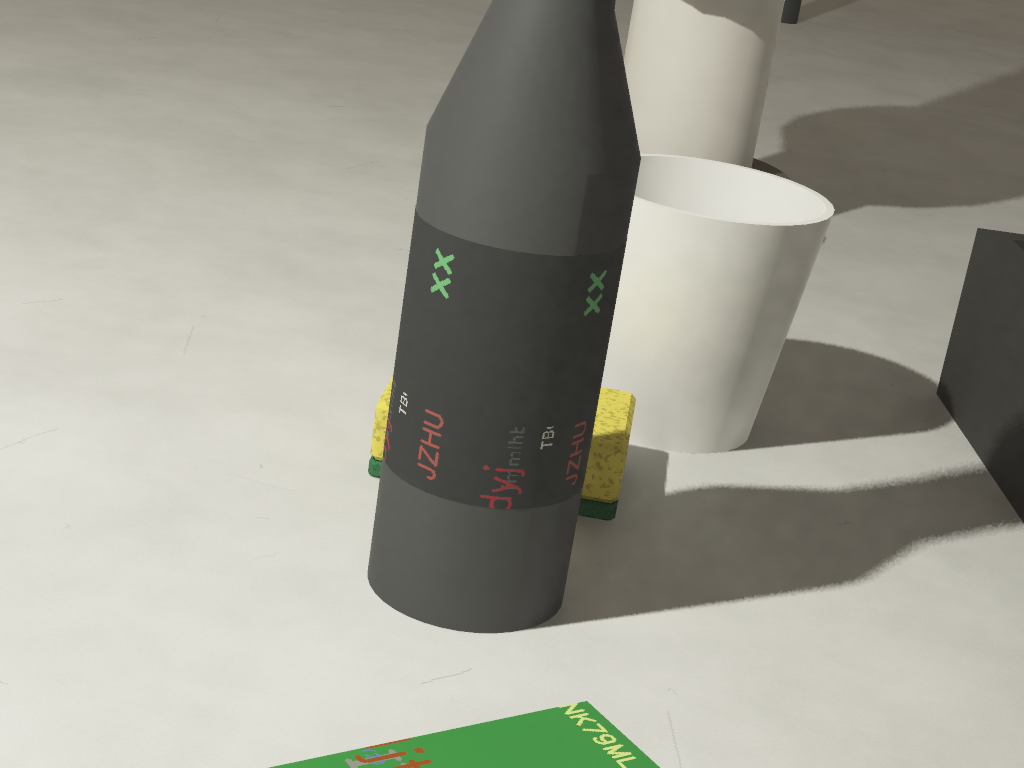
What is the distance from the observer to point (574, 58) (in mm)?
467

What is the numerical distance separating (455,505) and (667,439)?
0.179 metres

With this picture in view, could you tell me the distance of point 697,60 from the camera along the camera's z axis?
897 mm

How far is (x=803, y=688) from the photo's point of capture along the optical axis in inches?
20.23

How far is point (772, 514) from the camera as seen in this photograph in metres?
0.626

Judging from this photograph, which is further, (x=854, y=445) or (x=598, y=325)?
(x=854, y=445)

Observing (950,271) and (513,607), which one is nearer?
(513,607)

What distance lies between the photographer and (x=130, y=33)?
1231 millimetres

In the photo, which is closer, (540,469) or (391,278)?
(540,469)

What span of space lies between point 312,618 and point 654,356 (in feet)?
0.637

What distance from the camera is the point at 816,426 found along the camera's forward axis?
714 millimetres

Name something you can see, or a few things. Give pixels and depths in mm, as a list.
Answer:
- cup [708,297]: 636 mm

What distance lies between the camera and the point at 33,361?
657mm

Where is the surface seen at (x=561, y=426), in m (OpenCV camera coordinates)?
(0.014, 0.012, 0.500)

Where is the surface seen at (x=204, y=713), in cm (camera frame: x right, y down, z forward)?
(-7.8, 8.4, 45.6)

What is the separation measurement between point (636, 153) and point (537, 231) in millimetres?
38

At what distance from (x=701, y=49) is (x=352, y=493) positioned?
39.4 cm

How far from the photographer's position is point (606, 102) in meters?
0.474
